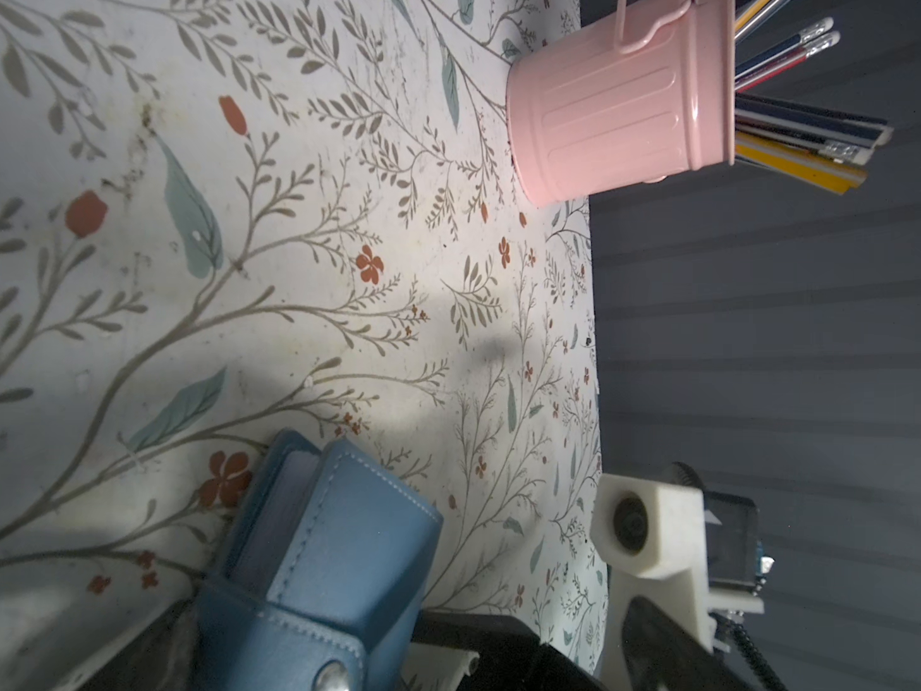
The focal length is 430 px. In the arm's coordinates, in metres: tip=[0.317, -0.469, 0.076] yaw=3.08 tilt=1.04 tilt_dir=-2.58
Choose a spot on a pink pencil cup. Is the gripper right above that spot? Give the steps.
Pink pencil cup: at (621, 98)
Going straight down, the gripper lands at: (329, 598)
Error right in the picture ≈ 0.171 m
Error up in the picture ≈ 0.202 m
Picture right, in the arm's axes = (cos(yaw), sin(yaw)) = (cos(3.08), sin(3.08)) = (-0.998, 0.062)
Picture up, in the arm's axes = (-sin(yaw), cos(yaw)) = (-0.062, -0.998)
Move = error right × picture right + error up × picture up = 0.171 × (-0.998, 0.062) + 0.202 × (-0.062, -0.998) = (-0.183, -0.191) m
Goal = tip + move = (0.317, -0.469) + (-0.183, -0.191) = (0.134, -0.660) m
Length of the move = √((-0.183)² + (-0.191)²) = 0.265 m
Lined up (within 0.02 m)? 0.265 ≥ 0.02, so no
